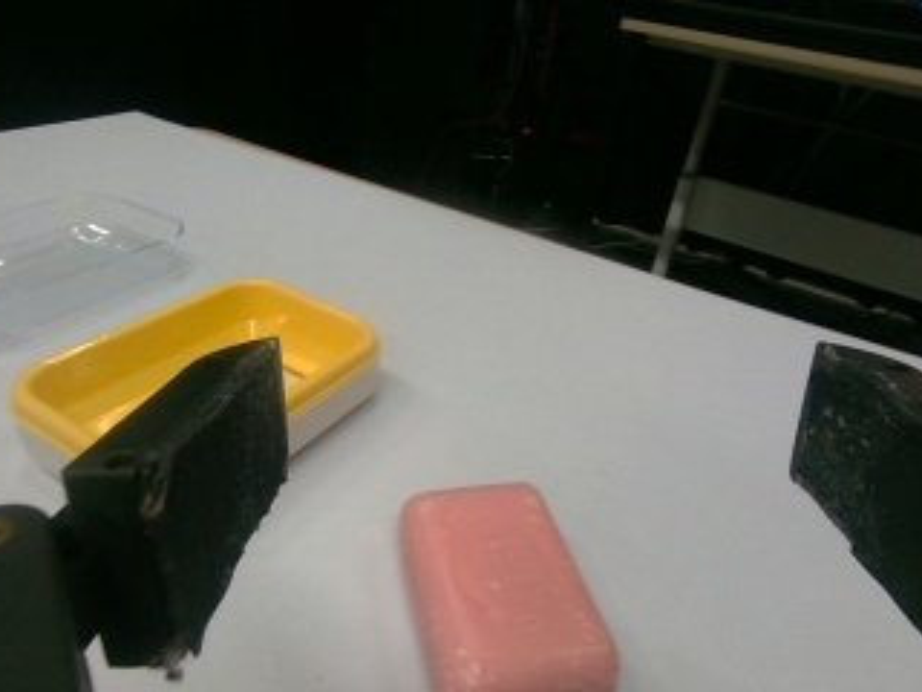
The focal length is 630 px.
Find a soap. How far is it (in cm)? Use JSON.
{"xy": [508, 589], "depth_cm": 19.0}
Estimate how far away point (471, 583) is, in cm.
19.1
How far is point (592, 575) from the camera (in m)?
0.236
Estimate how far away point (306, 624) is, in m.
0.205
